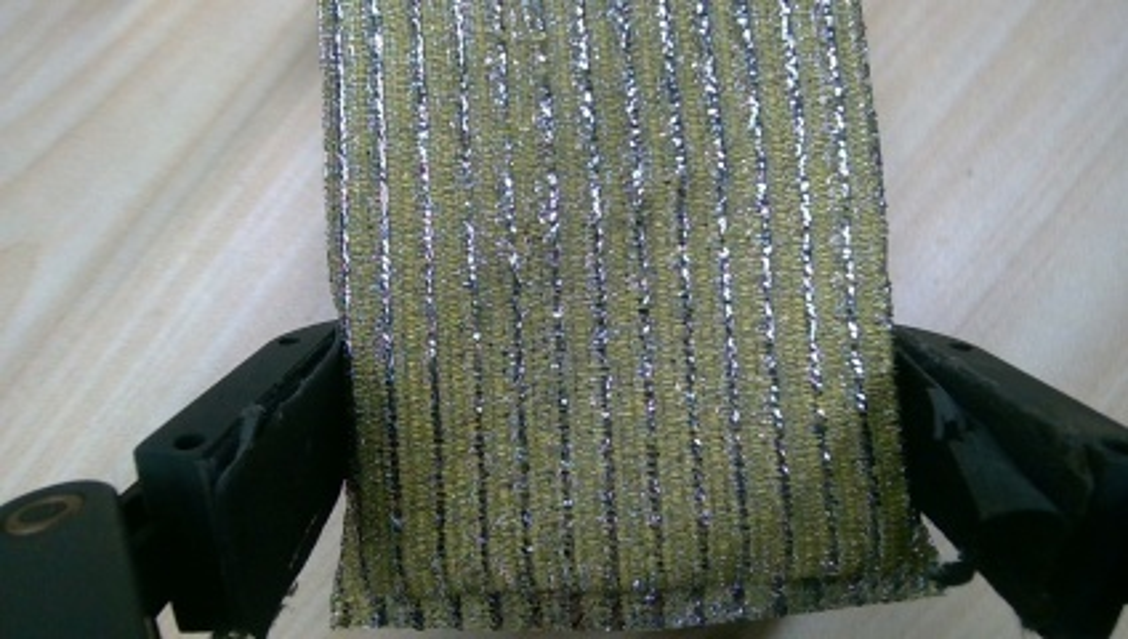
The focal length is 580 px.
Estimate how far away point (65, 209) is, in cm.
12.6
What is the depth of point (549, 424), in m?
0.081
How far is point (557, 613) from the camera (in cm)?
8.1
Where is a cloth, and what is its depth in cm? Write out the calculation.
Location: (605, 155)
Edge pixels: (344, 318), (889, 304)
Apparent span = sqrt((889 - 344)^2 + (318 - 304)^2) = 545 px
Actual span ≈ 7.7 cm
Distance = focal length * actual span / apparent span = 580 * 7.7 / 545 = 8.2 cm
